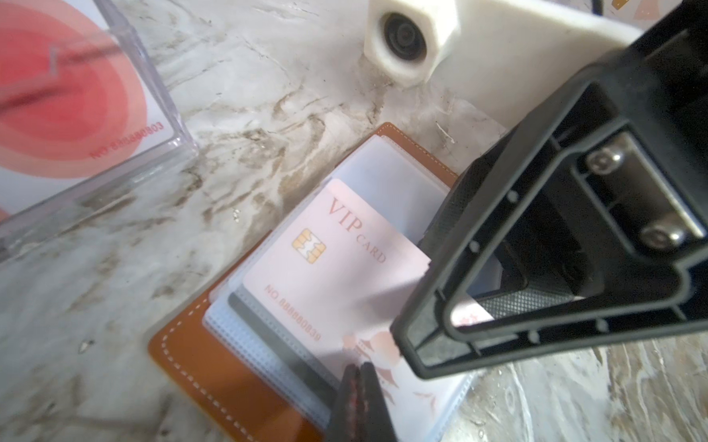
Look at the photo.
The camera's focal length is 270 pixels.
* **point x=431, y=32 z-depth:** 10 centimeters
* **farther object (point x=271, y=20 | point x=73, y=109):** point x=271, y=20
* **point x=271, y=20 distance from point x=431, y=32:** 14 centimeters
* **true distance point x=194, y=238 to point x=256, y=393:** 6 centimeters
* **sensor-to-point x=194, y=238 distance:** 11 centimeters
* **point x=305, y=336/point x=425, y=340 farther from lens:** point x=305, y=336
